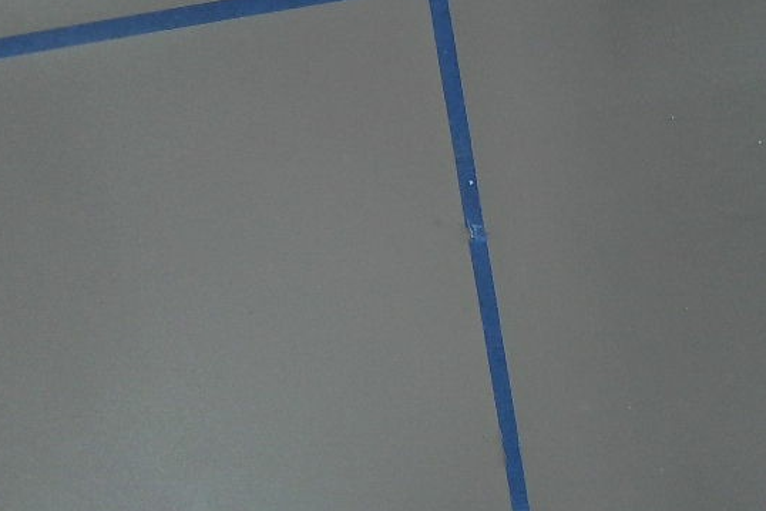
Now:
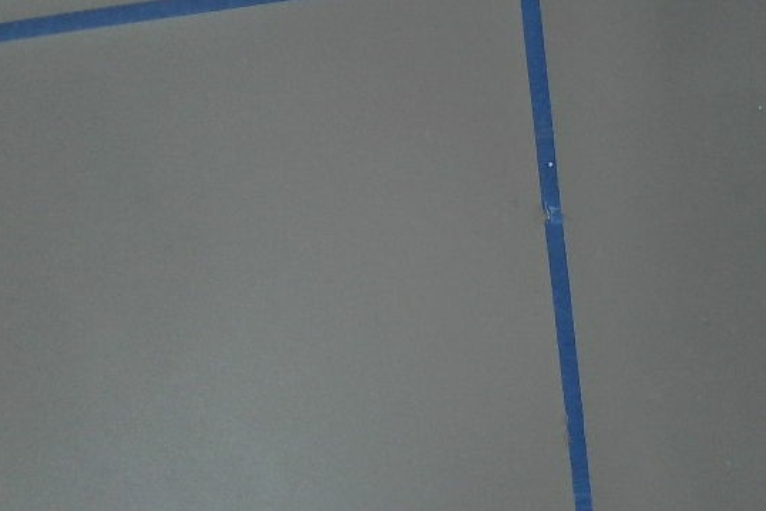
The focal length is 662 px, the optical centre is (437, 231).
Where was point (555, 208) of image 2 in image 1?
[479, 226]
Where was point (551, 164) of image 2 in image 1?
[472, 182]
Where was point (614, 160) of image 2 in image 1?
[533, 174]
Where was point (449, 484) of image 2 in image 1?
[386, 510]
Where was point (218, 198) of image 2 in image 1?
[130, 232]
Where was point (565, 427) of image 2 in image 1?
[501, 445]
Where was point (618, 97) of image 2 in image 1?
[534, 112]
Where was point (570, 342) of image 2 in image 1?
[500, 359]
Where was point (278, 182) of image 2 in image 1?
[192, 212]
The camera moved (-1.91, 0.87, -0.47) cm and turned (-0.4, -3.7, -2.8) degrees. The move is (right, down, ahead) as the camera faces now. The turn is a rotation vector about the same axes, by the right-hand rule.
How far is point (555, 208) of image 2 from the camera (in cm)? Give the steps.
In image 1: (479, 226)
Lens distortion: small
Without the rotation = (479, 226) rotated by (0.4, 3.7, 2.8) degrees = (522, 224)
Shift in x = 522 − 555 = -33 px
Pixels from centre = 522 − 437 = 85 px
Depth = (focal length × move right − pixels from centre × move ahead) / shift = (662 × (-1.91) − 85 × (-0.47)) / (-33) = (-1264.42 − (-39.95)) / (-33) = -1224.47 / (-33) = 37.1 cm
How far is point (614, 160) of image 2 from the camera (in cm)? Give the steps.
In image 1: (533, 174)
Lens distortion: small
Without the rotation = (533, 174) rotated by (0.4, 3.7, 2.8) degrees = (580, 175)
Shift in x = 580 − 614 = -34 px
Pixels from centre = 580 − 437 = 143 px
Depth = (focal length × move right − pixels from centre × move ahead) / shift = (662 × (-1.91) − 143 × (-0.47)) / (-34) = (-1264.42 − (-67.21)) / (-34) = -1197.21 / (-34) = 35.2 cm
